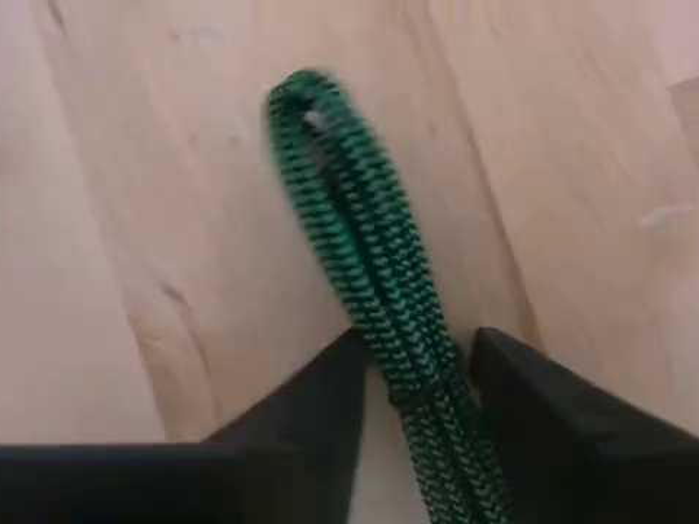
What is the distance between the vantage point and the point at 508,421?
8.6cm

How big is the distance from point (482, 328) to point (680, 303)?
4.5 cm

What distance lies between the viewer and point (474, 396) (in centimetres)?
10.2

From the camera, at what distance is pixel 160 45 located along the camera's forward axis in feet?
0.378

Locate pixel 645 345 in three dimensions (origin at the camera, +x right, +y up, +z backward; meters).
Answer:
(0.067, -0.019, -0.102)

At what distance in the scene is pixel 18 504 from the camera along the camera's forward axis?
3.8 centimetres

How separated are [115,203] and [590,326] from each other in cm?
11.4

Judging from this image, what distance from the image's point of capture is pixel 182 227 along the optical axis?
0.375 ft

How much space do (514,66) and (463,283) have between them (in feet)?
0.168

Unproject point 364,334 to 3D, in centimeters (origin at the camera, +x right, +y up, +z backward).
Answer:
(0.3, -1.5, -10.0)

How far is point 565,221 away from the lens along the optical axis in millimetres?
104

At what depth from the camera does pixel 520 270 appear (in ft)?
0.346

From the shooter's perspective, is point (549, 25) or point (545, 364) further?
point (549, 25)

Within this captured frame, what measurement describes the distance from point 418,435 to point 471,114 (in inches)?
2.85

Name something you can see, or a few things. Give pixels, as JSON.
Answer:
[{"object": "folded green braided USB cable", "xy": [358, 235]}]

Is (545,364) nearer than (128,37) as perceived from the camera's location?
Yes

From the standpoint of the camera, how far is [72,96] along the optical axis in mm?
118
